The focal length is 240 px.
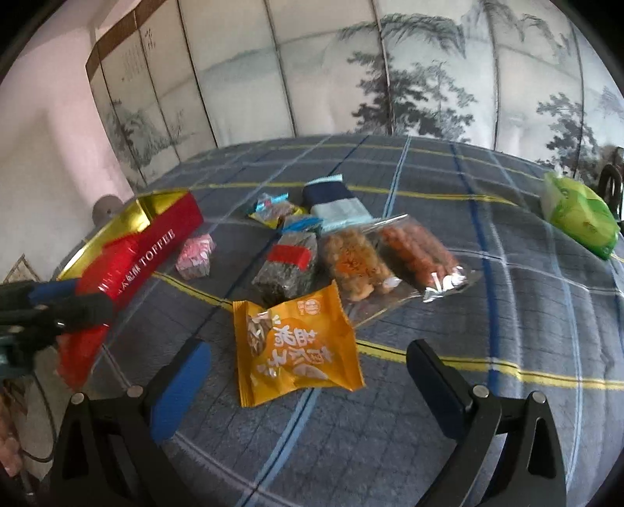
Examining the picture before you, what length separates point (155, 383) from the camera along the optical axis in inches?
2.61

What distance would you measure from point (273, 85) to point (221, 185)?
2.904 feet

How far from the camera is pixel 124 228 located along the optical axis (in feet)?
1.10

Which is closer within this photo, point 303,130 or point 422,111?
point 422,111

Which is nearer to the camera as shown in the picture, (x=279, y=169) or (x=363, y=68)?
(x=279, y=169)

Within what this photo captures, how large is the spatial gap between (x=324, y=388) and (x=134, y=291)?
0.23m

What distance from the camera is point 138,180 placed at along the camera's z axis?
67.66 inches

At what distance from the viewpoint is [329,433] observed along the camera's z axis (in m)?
0.11

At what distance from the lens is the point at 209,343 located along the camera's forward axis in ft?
0.54

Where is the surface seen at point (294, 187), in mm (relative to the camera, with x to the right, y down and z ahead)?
(-19, -121, 337)

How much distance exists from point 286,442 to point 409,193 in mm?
295

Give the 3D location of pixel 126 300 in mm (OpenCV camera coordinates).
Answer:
(-207, 35, 215)

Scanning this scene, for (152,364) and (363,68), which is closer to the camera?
(152,364)

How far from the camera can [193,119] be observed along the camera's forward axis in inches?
45.17

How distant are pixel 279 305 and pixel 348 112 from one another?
41.59 inches

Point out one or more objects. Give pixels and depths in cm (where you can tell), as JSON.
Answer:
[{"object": "green pack", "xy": [577, 215]}, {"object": "red packet", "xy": [82, 343]}, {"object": "red band", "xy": [290, 255]}, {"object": "navy-and-white pack", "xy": [332, 203], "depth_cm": 25.3}, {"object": "orange snack packet", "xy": [296, 347], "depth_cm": 13.1}]

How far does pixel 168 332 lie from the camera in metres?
0.18

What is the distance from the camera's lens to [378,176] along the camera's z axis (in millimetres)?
327
